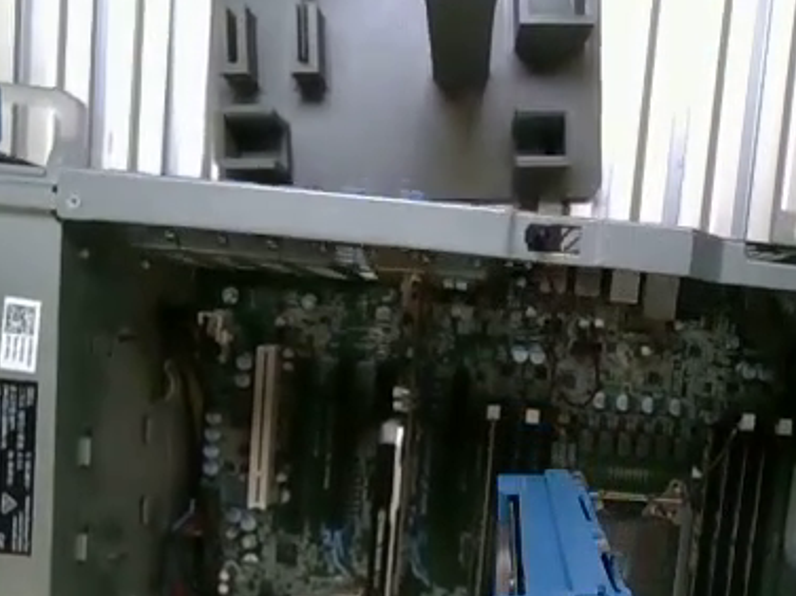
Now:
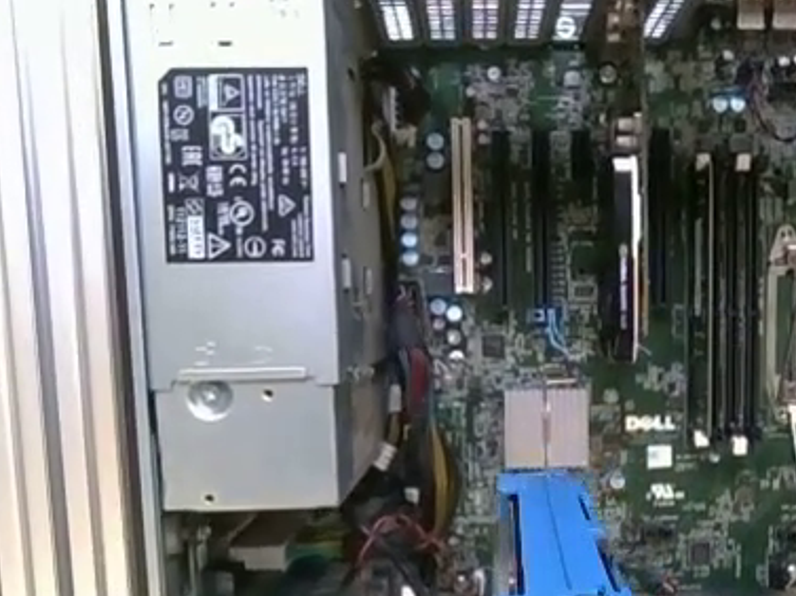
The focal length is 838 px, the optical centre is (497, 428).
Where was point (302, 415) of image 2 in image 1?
out of view
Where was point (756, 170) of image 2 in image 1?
[549, 419]
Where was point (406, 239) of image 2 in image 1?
[207, 451]
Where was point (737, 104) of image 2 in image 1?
[537, 357]
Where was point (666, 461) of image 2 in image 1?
out of view
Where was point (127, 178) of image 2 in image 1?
out of view
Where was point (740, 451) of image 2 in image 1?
out of view
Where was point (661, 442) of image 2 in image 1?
out of view
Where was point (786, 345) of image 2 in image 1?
hidden
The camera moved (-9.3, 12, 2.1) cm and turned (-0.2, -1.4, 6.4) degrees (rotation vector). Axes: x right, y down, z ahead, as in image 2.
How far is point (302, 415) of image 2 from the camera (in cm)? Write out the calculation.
Match in image 1: out of view, so can't triangulate
Depth by eye ≈ 29.0 cm
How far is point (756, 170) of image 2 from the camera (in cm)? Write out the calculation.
Match in image 1: (549, 419)
Lens distortion: small
Corrected for the turn = (549, 419) rotated by (0.2, 1.4, -6.4) degrees = (568, 409)
Disparity in y = 409 − 170 = 239 px
Pixels from centre = 409 − 428 = -19 px
Depth = (focal length × move down − pixels from centre × move ahead) / disparity = (838 × 12 − (-19) × 2.1) / 239 = (10056 − (-39.9)) / 239 = 10095.9 / 239 = 42.2 cm
